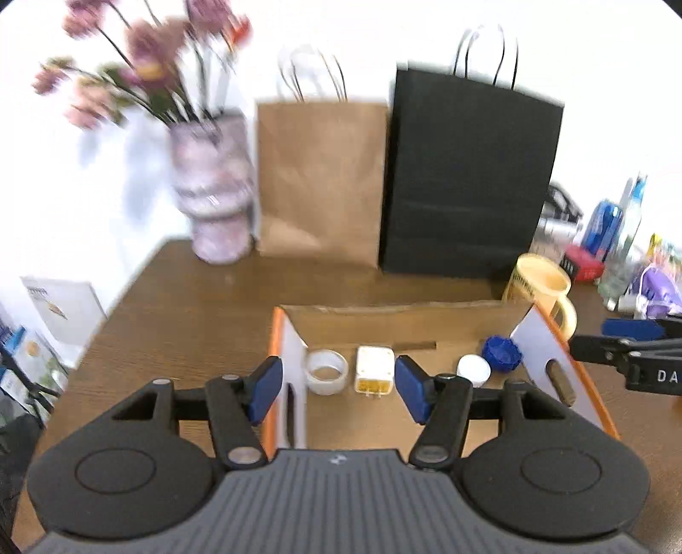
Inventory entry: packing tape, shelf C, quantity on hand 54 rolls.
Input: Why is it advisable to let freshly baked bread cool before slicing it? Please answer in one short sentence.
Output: Cooling allows the interior to set, so the bread slices cleanly without becoming gummy.
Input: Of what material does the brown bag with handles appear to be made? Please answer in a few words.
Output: Brown kraft paper
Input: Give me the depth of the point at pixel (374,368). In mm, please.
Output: Around 326 millimetres
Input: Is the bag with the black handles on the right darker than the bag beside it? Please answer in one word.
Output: Yes
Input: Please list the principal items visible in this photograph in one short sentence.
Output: The photograph shows a vase of flowers, two bags, a mug, an open box holding several small objects, and parts of a robotic gripper.
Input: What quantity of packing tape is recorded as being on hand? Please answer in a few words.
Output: 54 rolls
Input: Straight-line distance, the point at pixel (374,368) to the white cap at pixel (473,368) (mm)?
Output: Around 124 millimetres
